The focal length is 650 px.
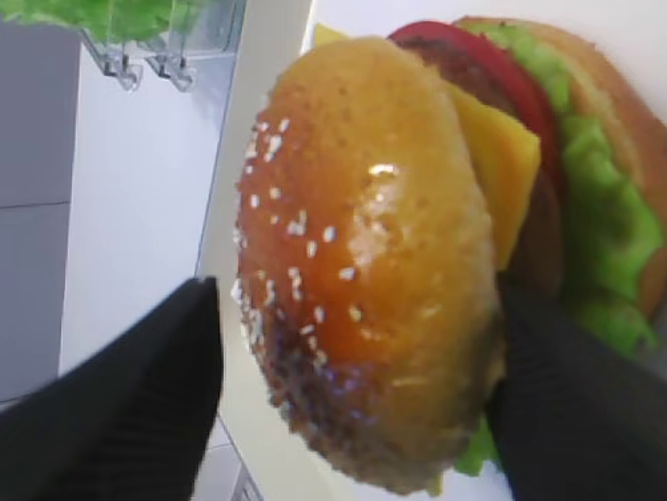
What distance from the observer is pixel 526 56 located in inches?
5.83

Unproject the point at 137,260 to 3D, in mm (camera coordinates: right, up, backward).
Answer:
(-143, -7, -483)

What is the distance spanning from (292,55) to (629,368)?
0.713 ft

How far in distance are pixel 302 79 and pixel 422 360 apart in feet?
0.173

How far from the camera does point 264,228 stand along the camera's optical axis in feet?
0.389

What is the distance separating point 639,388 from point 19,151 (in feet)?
3.429

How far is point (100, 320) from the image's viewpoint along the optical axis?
1.902ft

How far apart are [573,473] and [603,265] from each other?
0.225 feet

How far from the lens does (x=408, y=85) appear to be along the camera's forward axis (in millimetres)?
102

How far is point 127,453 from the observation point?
7.8 cm

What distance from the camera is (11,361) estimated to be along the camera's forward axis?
4.033ft

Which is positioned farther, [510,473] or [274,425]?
[274,425]

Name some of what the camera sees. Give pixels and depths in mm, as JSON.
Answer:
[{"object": "hamburger", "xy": [366, 253], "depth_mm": 98}]

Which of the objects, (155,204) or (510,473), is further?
(155,204)

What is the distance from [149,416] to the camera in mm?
87

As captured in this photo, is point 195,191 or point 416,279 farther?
point 195,191

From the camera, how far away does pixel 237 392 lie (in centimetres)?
32.6

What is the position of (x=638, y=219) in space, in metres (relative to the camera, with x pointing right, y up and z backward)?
(0.062, 0.006, -0.133)
